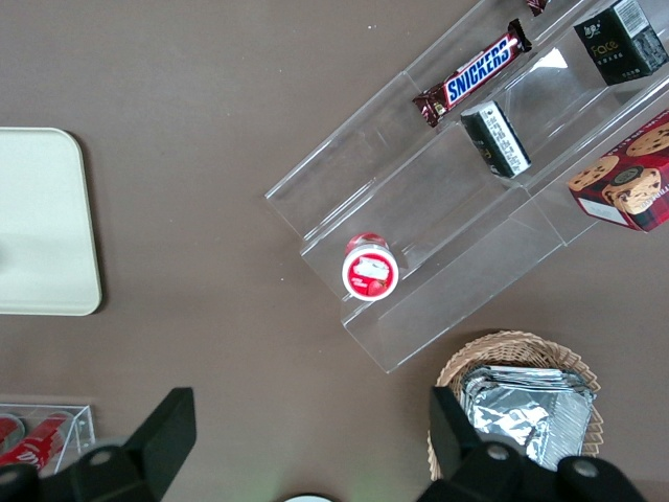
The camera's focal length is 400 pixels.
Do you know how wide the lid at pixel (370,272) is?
54 mm
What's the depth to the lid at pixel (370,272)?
392 mm
